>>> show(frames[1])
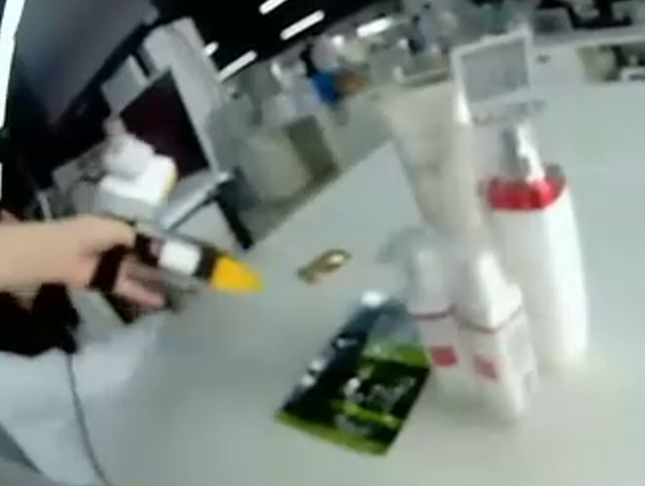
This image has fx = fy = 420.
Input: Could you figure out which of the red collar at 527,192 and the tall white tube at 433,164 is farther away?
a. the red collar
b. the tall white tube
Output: b.
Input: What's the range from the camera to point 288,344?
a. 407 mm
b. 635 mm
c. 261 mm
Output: a.
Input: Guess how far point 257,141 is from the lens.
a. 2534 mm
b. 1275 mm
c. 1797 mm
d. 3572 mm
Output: d.
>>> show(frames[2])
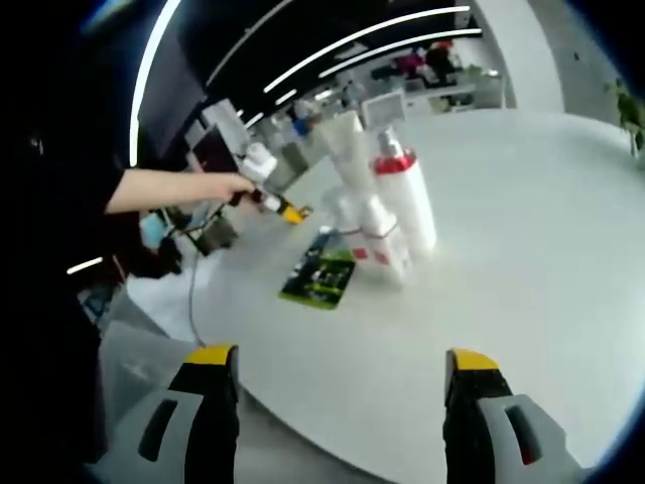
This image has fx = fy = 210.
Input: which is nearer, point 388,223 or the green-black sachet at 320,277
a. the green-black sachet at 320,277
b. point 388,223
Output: b.
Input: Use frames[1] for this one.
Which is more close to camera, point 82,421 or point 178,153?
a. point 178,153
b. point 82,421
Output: b.
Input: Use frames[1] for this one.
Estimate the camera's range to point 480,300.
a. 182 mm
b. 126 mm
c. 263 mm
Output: a.
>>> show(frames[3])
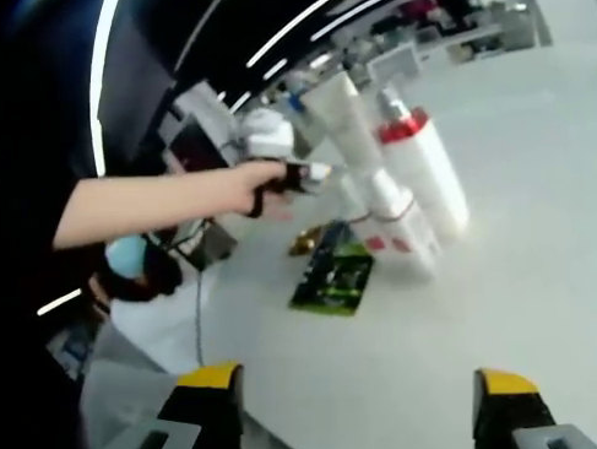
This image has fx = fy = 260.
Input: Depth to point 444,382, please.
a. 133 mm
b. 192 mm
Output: a.
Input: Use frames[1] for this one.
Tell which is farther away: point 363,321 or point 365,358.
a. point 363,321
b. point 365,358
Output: a.
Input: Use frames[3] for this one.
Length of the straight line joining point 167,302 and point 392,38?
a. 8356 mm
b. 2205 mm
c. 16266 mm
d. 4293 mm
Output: d.
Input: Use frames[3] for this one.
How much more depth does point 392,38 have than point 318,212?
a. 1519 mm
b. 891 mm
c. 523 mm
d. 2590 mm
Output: d.
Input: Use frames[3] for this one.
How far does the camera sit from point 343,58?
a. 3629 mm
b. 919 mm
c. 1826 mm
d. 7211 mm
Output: a.
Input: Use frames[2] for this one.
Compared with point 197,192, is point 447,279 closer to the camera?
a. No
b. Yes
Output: b.
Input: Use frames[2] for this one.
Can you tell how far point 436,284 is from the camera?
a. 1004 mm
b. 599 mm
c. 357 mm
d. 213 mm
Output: d.
